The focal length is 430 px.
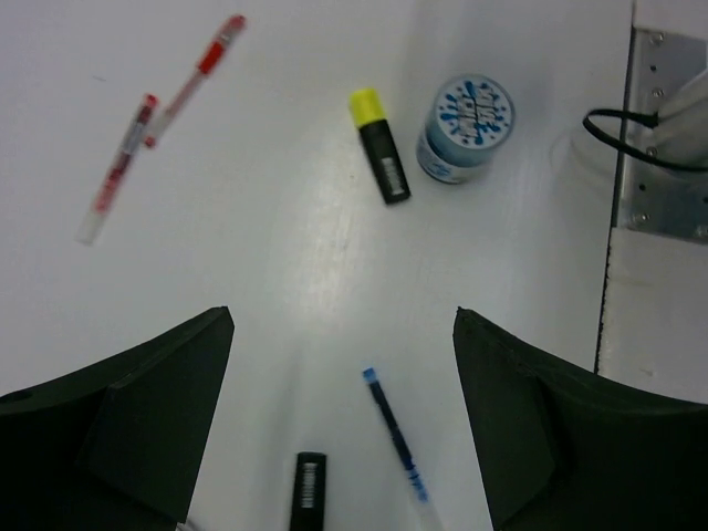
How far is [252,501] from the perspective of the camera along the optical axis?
339 millimetres

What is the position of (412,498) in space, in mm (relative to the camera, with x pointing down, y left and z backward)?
(186, -43, -345)

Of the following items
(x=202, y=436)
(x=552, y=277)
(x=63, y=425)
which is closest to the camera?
(x=63, y=425)

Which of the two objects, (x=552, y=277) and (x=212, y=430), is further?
(x=552, y=277)

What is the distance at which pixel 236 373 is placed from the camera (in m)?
0.355

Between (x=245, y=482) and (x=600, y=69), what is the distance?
49.3 cm

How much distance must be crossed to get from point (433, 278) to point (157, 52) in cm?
32.6

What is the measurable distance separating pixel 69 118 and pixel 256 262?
8.43 inches

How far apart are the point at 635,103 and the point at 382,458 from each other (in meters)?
0.397

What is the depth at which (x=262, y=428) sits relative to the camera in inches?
13.72

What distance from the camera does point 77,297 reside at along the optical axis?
0.358 meters

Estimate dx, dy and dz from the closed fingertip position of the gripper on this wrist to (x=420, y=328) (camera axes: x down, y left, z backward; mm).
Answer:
(34, -60, -219)

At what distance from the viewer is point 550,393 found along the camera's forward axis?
7.8cm

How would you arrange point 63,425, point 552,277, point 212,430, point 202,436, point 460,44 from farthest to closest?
point 460,44 → point 552,277 → point 212,430 → point 202,436 → point 63,425

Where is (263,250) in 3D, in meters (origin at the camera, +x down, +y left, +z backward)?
(-0.013, 0.081, -0.372)

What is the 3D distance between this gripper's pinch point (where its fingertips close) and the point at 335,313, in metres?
0.219

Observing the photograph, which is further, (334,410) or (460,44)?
(460,44)

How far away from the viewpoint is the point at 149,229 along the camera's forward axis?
0.370 metres

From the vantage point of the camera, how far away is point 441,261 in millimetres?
378

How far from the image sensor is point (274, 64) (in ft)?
1.314

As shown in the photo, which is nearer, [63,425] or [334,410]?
[63,425]

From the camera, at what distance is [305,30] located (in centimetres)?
40.8

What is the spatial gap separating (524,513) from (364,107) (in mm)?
350

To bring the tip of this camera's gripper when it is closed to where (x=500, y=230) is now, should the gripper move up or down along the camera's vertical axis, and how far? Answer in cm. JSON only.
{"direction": "up", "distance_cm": 5.0}

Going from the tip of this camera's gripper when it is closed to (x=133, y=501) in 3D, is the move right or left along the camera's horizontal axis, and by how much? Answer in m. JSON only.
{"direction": "left", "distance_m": 0.039}

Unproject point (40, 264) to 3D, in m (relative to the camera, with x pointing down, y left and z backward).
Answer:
(-0.001, 0.267, -0.361)

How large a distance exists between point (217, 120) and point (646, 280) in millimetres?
408
